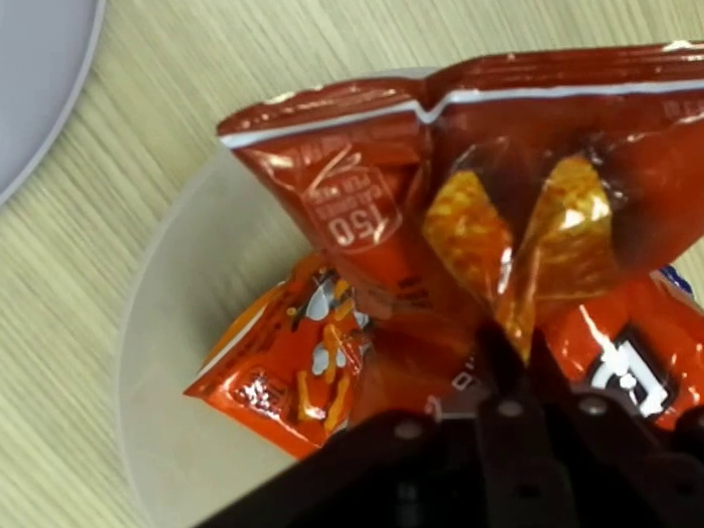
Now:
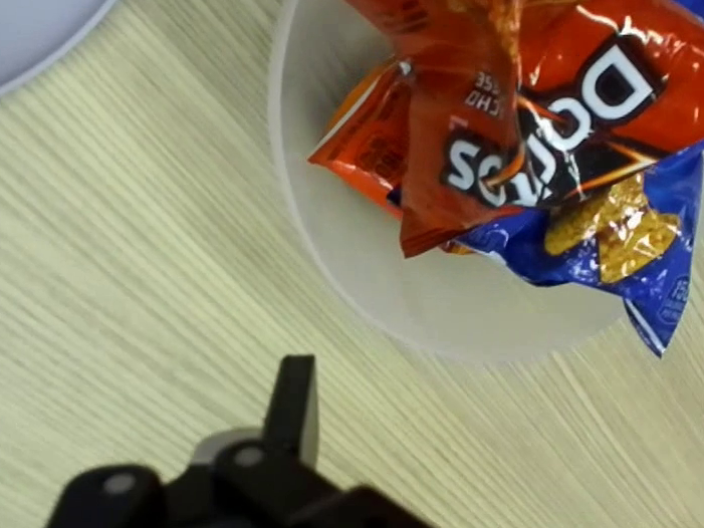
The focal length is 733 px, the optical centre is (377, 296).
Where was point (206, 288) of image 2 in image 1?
[62, 503]
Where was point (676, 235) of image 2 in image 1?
hidden
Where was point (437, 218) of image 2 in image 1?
hidden
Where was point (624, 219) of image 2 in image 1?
hidden
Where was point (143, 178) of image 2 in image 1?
[4, 383]
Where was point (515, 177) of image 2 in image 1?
hidden
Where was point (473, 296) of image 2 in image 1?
out of view
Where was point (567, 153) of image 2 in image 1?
hidden
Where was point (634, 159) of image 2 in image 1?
hidden
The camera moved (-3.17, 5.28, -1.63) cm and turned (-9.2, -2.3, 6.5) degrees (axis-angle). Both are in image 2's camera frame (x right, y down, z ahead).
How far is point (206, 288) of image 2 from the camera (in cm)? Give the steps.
Same point in image 1: (62, 503)
Lens distortion: small
Without the rotation = (62, 503) rotated by (9.2, 2.3, -6.5) degrees = (124, 409)
Disparity in y = 409 - 288 = 121 px
Pixels from centre = 409 - 296 = 113 px
Depth = (focal length * move down - pixels from centre * move ahead) / disparity = (733 * 5.28 - 113 * (-1.63)) / 121 = (3870.24 - (-184.19)) / 121 = 4054.43 / 121 = 33.5 cm
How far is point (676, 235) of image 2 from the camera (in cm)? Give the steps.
Same point in image 1: hidden, so can't triangulate
Estimated depth: about 27.8 cm
